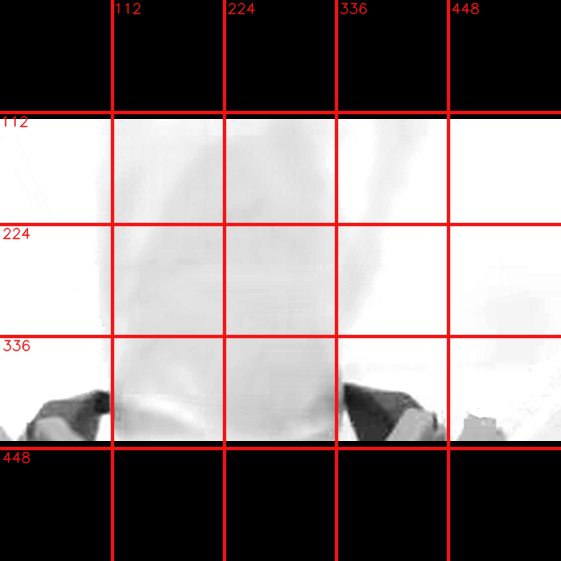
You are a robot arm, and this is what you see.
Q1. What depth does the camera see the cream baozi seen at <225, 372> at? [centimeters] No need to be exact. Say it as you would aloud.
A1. twenty-three centimetres

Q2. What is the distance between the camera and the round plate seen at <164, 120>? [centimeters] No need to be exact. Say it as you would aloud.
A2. twenty-three centimetres

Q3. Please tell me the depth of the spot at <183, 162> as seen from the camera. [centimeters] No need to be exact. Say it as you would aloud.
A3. twenty-three centimetres

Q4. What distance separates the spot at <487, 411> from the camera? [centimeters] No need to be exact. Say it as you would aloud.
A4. twenty-seven centimetres

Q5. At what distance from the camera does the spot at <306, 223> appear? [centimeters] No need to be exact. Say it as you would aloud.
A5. twenty-five centimetres

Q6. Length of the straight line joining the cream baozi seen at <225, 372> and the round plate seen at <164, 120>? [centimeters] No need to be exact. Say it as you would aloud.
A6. nine centimetres

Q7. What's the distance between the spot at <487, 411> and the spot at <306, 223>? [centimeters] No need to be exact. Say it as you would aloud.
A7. ten centimetres

